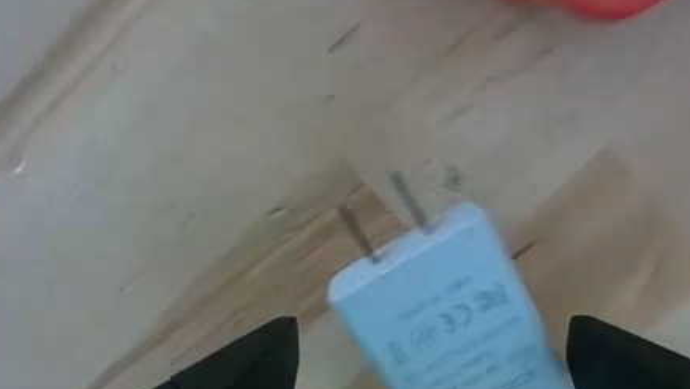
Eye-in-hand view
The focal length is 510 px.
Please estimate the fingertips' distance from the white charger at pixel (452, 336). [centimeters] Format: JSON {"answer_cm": 0.6}
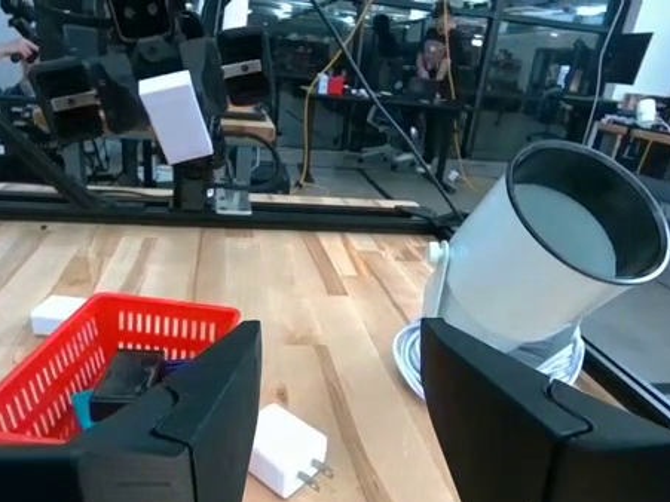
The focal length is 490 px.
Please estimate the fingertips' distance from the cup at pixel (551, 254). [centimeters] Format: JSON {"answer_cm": 21.4}
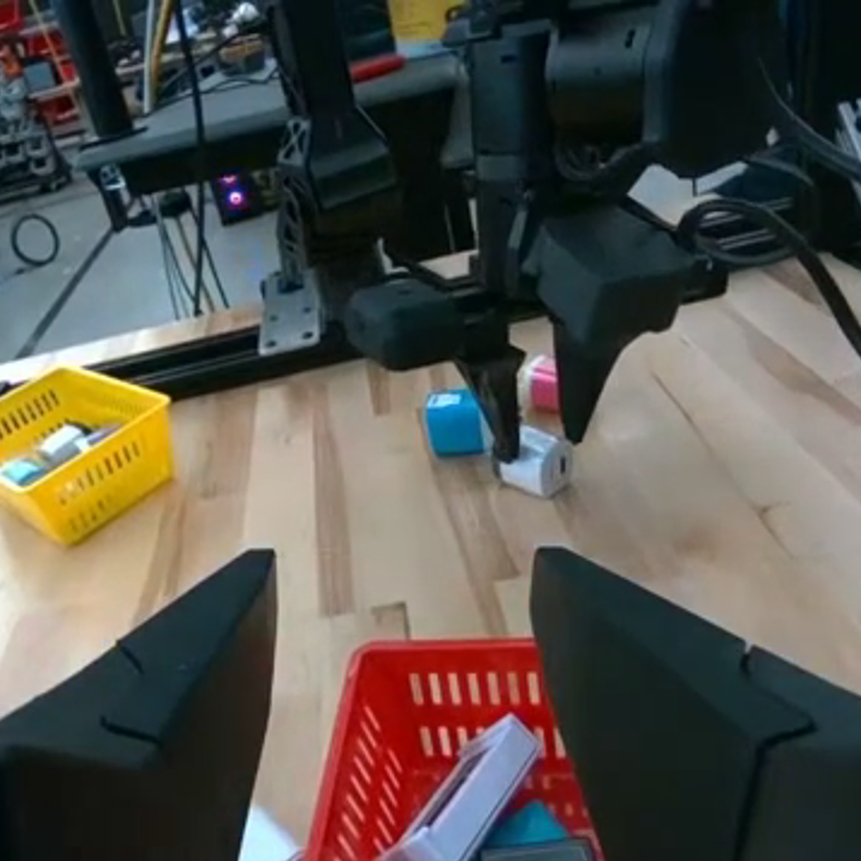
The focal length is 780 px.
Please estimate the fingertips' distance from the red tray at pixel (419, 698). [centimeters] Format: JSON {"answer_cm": 19.0}
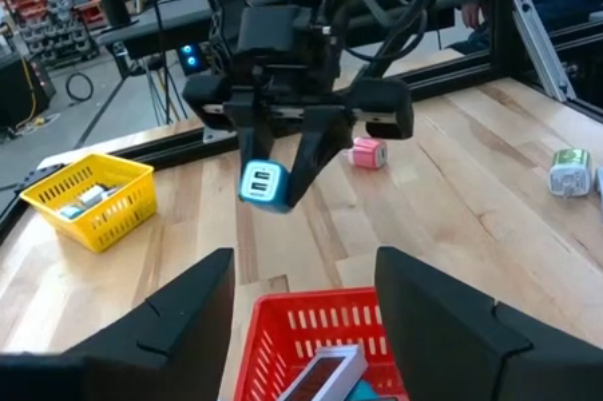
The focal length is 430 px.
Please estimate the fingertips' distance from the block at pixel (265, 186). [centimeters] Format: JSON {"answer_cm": 20.6}
